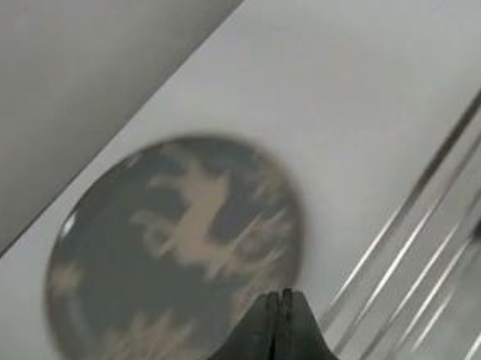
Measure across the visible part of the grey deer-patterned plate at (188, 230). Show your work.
Actual span ≈ 21.7 cm
Edges: (58, 347), (274, 165)
Apparent span = √((274 - 58)² + (347 - 165)²) = 282 px
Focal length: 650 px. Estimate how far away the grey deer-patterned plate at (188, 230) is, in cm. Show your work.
Depth = focal length · actual span / apparent span = 650 · 21.7 / 282 = 50.0 cm
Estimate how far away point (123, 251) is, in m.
0.514
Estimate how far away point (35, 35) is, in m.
0.520
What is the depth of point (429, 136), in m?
0.480
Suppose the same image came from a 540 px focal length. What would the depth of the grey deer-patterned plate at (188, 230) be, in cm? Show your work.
Depth = focal length · actual span / apparent span = 540 · 21.7 / 282 = 41.6 cm
